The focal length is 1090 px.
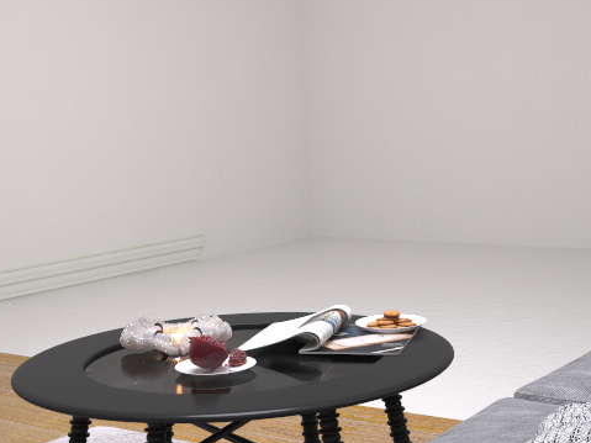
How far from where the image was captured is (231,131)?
742 centimetres

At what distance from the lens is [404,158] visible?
766cm

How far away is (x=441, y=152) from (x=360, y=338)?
512 centimetres

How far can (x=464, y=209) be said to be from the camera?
7.42 meters

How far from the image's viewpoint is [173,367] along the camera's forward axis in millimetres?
2357

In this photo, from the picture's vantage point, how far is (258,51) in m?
7.63

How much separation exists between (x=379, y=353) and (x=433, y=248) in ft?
16.3

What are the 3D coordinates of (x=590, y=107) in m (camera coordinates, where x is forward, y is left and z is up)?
(6.79, -1.86, 0.71)

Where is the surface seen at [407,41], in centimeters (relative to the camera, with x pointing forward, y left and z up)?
(753, -78, 126)

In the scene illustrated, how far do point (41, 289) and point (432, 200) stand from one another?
2787 millimetres

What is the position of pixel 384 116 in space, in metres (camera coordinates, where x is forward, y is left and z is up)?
(7.72, -0.63, 0.75)

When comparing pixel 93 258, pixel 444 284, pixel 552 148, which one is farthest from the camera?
pixel 552 148

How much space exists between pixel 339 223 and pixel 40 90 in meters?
2.72

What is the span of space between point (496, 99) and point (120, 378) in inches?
209

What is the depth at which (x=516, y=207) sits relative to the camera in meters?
7.18

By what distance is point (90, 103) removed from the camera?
6.41 metres

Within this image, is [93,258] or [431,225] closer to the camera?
[93,258]

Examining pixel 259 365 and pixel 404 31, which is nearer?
pixel 259 365

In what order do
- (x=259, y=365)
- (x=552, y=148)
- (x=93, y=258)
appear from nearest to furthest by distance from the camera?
(x=259, y=365)
(x=93, y=258)
(x=552, y=148)

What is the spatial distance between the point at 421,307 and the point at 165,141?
240 cm

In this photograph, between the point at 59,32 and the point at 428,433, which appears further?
the point at 59,32

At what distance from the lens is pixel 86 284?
6.43 meters

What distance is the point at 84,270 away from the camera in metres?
6.40
